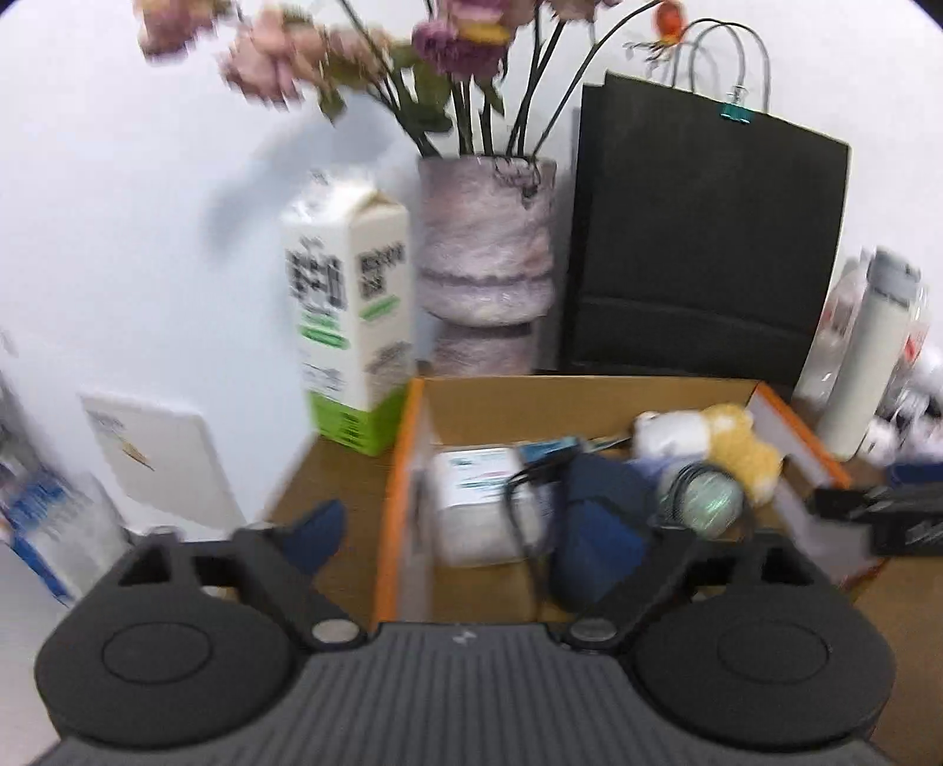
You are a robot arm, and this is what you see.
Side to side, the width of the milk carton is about 3.8 inches.
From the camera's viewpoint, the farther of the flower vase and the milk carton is the flower vase.
